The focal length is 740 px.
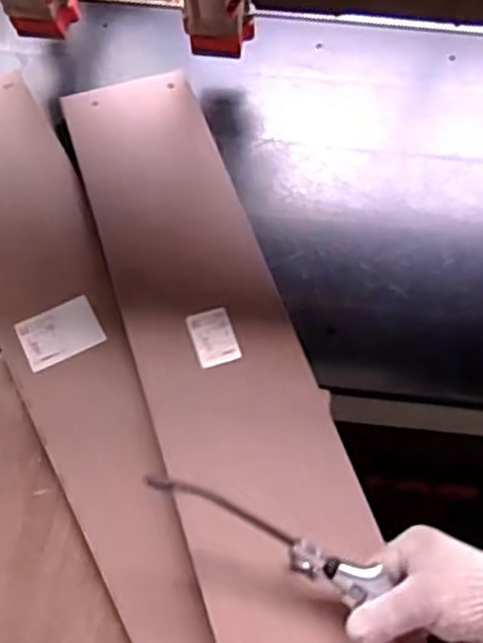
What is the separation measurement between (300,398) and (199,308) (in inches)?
5.46

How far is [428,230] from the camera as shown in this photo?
0.829 meters

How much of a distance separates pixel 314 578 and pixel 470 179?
1.629ft

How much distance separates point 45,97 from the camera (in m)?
0.919

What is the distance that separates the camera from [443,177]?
0.862m

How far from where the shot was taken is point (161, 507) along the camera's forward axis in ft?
2.139

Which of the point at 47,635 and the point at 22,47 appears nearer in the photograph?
the point at 47,635

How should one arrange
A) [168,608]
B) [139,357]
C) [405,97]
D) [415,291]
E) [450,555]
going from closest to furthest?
1. [450,555]
2. [168,608]
3. [139,357]
4. [415,291]
5. [405,97]

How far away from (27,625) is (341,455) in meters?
0.308

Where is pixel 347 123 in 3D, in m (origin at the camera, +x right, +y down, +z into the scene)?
(0.131, -0.246, 0.903)

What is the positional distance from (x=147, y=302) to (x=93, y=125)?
0.815 ft

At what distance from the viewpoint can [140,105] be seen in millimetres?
856

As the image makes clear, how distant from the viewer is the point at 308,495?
25.42 inches

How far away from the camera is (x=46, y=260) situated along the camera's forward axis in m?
0.782

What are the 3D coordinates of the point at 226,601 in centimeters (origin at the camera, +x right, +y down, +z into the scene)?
(-1.2, 22.4, 60.0)

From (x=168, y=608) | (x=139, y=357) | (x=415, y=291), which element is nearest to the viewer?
(x=168, y=608)

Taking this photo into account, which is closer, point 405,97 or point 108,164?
point 108,164

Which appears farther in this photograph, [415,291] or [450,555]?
[415,291]

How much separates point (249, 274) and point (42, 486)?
0.285 metres

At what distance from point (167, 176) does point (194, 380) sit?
0.803ft

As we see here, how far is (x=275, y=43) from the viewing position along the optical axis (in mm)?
943

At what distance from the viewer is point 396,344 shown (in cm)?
78.4

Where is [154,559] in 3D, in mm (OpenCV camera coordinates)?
(-75, 205, 644)
